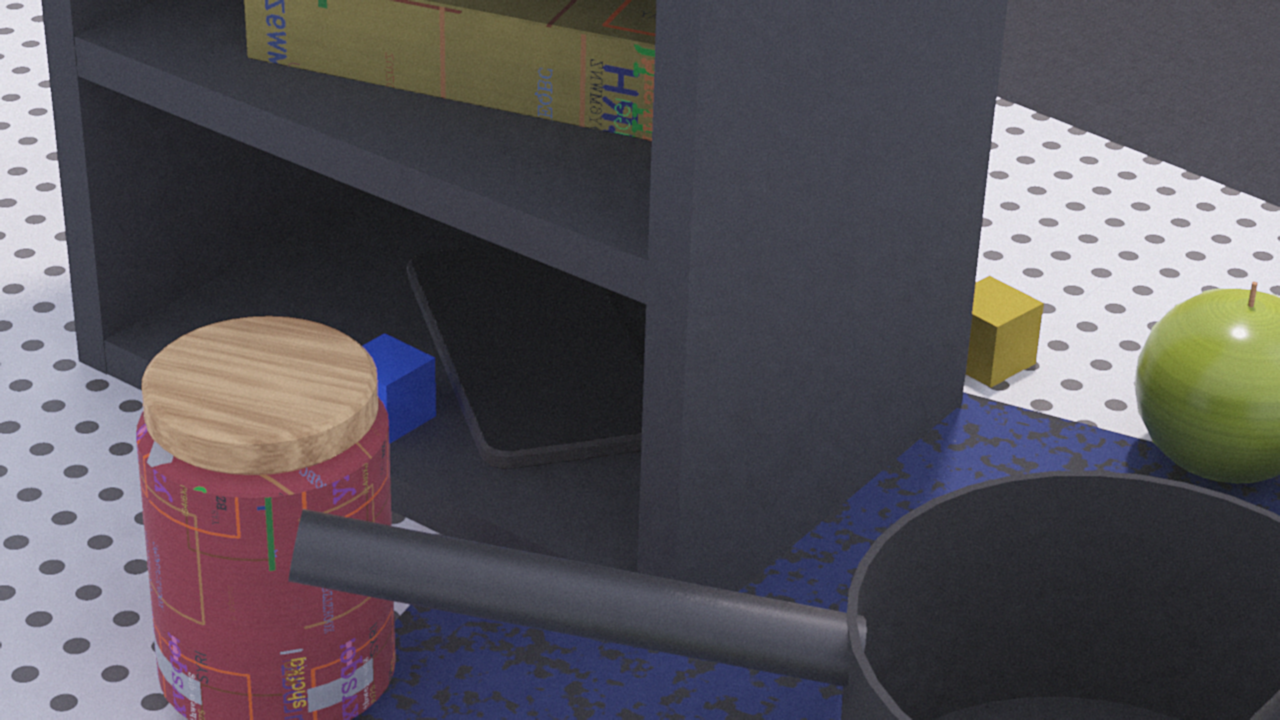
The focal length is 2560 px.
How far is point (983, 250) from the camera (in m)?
1.157
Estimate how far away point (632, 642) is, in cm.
76.4
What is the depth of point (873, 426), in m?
0.984
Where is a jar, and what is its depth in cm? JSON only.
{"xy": [235, 516], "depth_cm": 80.3}
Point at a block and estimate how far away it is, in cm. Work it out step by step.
Position in the image: (1002, 332)
Edge pixels: (999, 382), (1010, 285)
Span in pixels = √((1010 − 999)² + (382 − 285)²) = 98 px
Real span ≈ 4.1 cm
Depth = focal length × real span ÷ span in pixels = 2560 × 4.1 ÷ 98 = 107.1 cm
